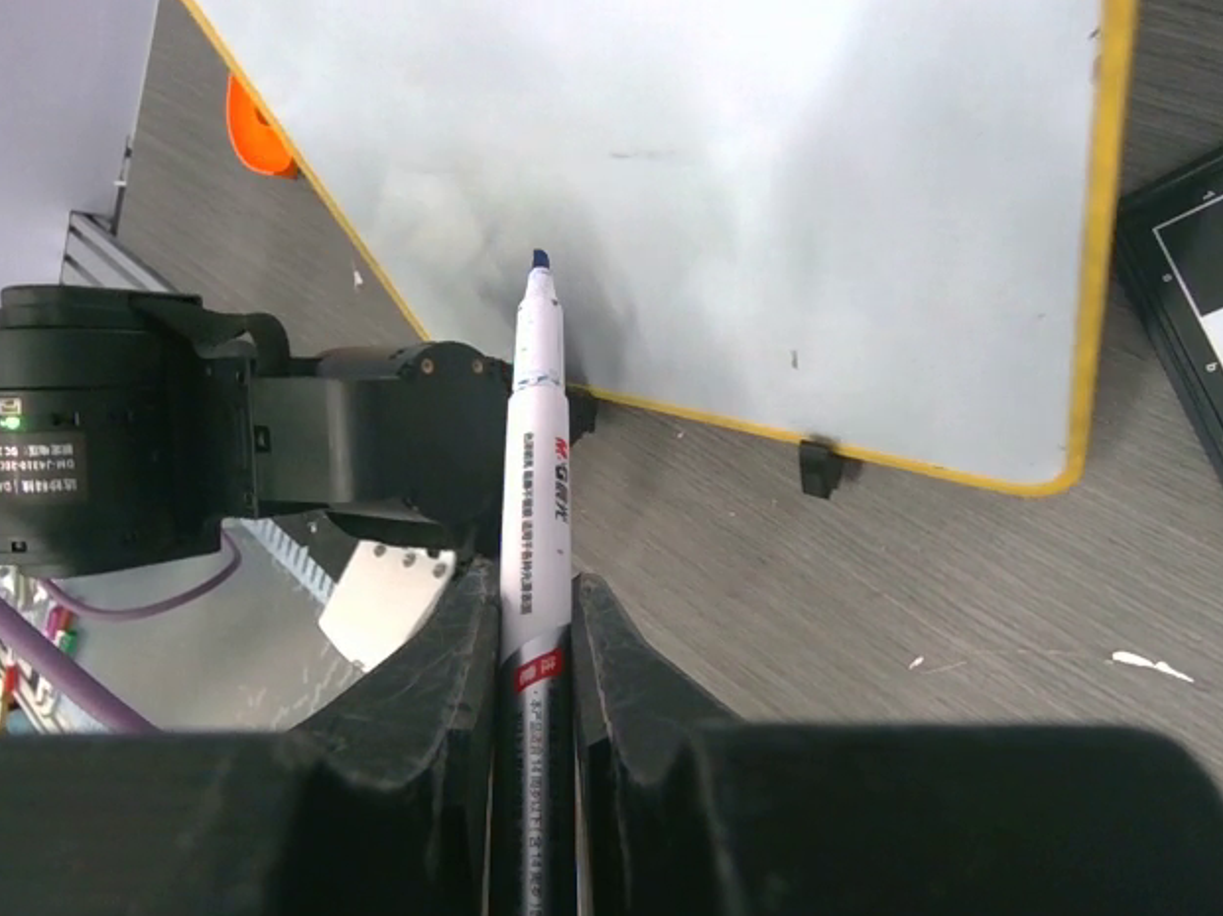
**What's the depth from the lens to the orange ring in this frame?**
roughly 0.591 metres

